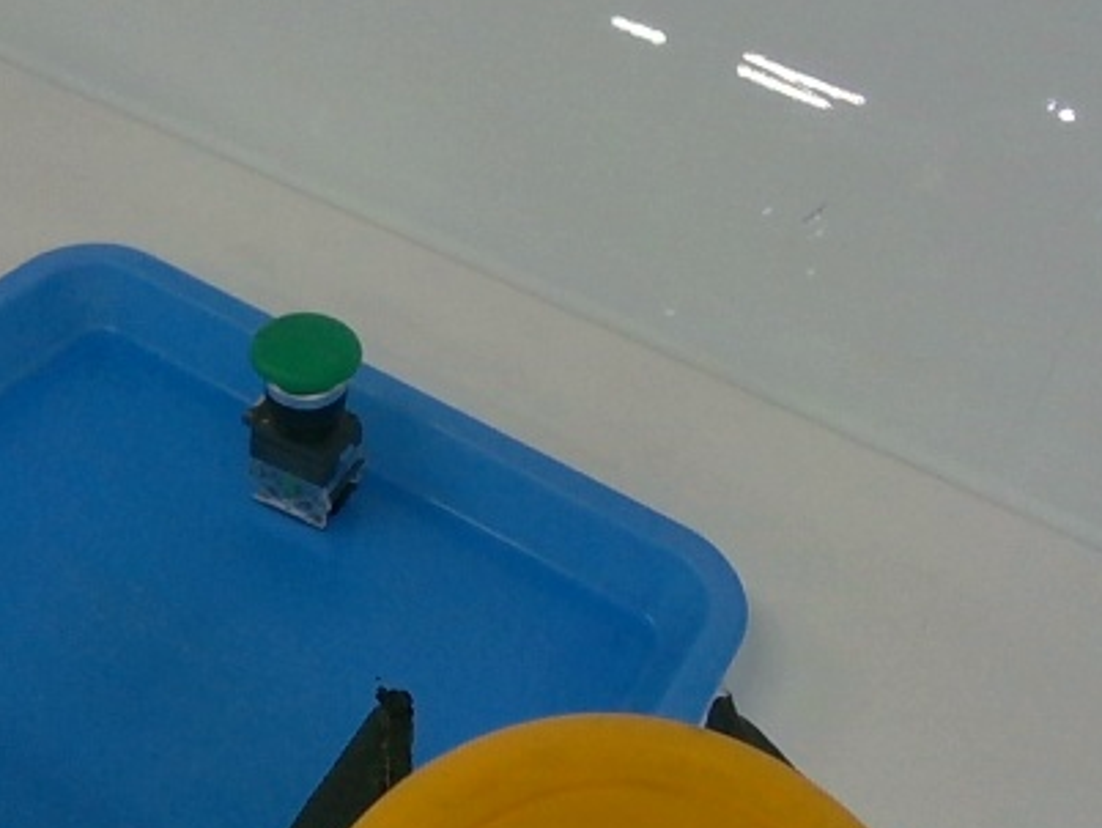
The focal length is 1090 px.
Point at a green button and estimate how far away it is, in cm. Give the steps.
Pixel: (308, 355)
Opposite edges: (250, 355), (360, 355)
Apparent size = 360 - 250 = 110 px
True size: about 3.7 cm
Distance = focal length * true size / apparent size = 1090 * 3.7 / 110 = 36.7 cm
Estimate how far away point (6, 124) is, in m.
0.597
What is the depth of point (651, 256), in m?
0.519
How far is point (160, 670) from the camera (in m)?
0.371
